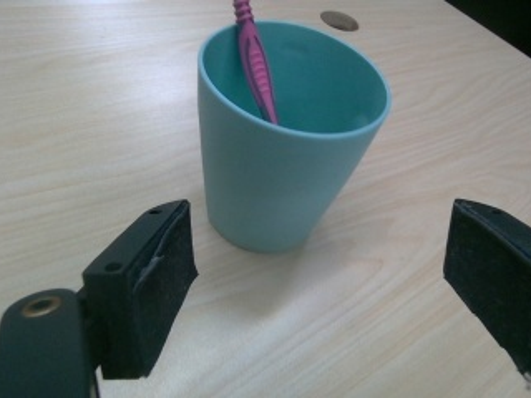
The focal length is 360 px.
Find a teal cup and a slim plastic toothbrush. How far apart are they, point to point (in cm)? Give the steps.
Teal cup: pixel (279, 166), depth ≈ 14.7 cm
Slim plastic toothbrush: pixel (256, 65), depth ≈ 17.5 cm
Difference across the image ≈ 5.3 cm
Depth difference = 17.5 - 14.7 = 2.8 cm
Total distance = √(difference across the image² + depth difference²) = √(5.3² + 2.8²) = 6.0 cm
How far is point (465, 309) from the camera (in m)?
0.220
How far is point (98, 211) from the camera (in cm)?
20.7
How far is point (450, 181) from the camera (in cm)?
29.3
